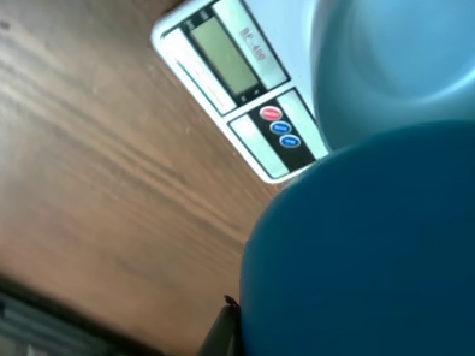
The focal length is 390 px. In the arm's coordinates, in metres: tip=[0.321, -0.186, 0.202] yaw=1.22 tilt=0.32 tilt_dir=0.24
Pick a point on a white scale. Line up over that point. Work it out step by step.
White scale: at (233, 39)
Where the gripper would land: (206, 38)
Error right in the picture ≈ 0.016 m
Error up in the picture ≈ 0.000 m
Picture right, in the arm's axes = (cos(yaw), sin(yaw)) = (cos(1.22), sin(1.22)) = (0.344, 0.939)
Picture up, in the arm's axes = (-sin(yaw), cos(yaw)) = (-0.939, 0.344)
Move = error right × picture right + error up × picture up = 0.016 × (0.344, 0.939) + 0.000 × (-0.939, 0.344) = (0.006, 0.015) m
Target = tip + move = (0.321, -0.186) + (0.006, 0.015) = (0.327, -0.171) m
Length of the move = √(0.006² + 0.015²) = 0.016 m
Lined up to begin with (within 0.02 m)? 0.016 < 0.02, so yes
